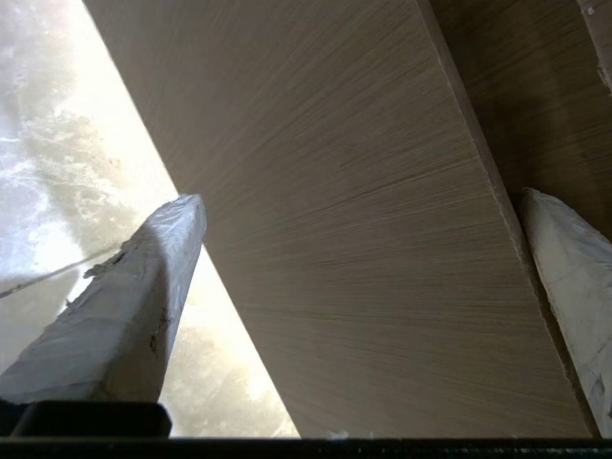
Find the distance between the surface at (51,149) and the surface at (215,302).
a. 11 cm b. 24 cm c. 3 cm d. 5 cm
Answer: b
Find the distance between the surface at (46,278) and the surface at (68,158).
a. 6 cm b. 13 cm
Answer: b
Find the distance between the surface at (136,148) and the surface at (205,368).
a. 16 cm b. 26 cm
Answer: b
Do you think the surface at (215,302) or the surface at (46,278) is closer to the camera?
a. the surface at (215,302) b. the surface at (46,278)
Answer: b
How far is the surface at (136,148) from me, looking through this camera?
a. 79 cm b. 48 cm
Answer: b
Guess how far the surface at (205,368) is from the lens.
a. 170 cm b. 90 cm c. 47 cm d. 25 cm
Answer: c
